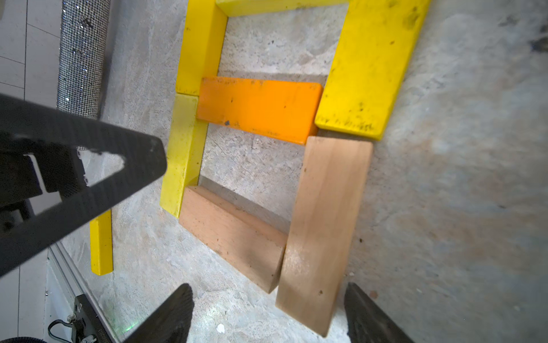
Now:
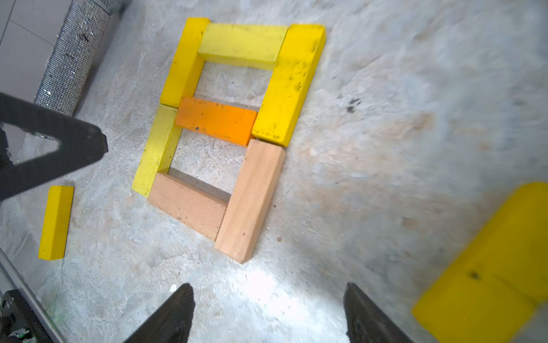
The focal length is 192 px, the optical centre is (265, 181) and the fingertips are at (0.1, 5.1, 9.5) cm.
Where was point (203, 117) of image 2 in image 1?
[234, 105]
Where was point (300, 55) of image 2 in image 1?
out of view
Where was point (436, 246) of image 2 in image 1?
out of view
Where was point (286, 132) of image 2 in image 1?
[387, 116]
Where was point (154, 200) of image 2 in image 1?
[186, 223]
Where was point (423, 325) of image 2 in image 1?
out of view
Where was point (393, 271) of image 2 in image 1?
out of view
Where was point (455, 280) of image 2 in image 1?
out of view
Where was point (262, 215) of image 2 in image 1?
[343, 260]
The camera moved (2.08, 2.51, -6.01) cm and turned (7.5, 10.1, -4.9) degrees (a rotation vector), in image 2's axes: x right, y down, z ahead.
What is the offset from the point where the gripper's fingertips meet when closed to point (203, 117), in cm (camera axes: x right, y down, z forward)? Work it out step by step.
Match in image 1: (234, 105)
Lens distortion: small, but non-square pixels can throw off triangulation
Depth by eye: about 18.3 cm
Right of the camera: about -5.9 cm
Down from the camera: about -5.6 cm
From the fingertips = (right, down, depth) - fingertips = (-5.9, -5.6, 18.3) - (0.1, 5.1, 9.5) = (-6.0, -10.7, 8.8) cm
Would closing now pinch that exact spot? no
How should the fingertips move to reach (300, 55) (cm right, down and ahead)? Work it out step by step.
Match in image 1: out of view, so can't triangulate
Depth by eye: about 15.4 cm
Right of the camera: about 2.8 cm
Down from the camera: about -9.4 cm
From the fingertips = (right, down, depth) - fingertips = (2.8, -9.4, 15.4) - (0.1, 5.1, 9.5) = (2.7, -14.5, 5.9) cm
Would closing now pinch that exact spot? no
